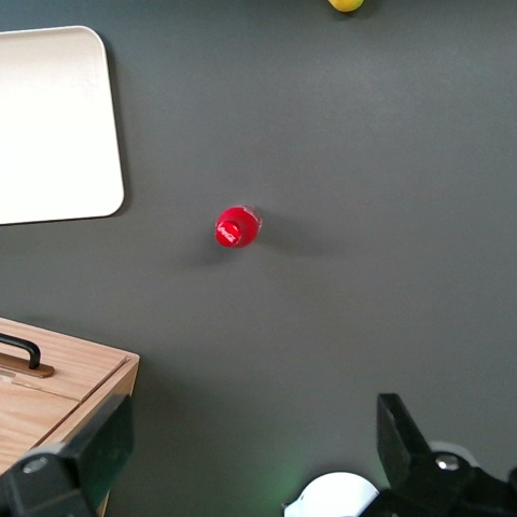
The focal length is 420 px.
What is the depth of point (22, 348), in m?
0.499
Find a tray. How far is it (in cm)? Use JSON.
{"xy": [24, 145], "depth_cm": 59.8}
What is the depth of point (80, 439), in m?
0.111
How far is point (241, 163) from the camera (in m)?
0.598
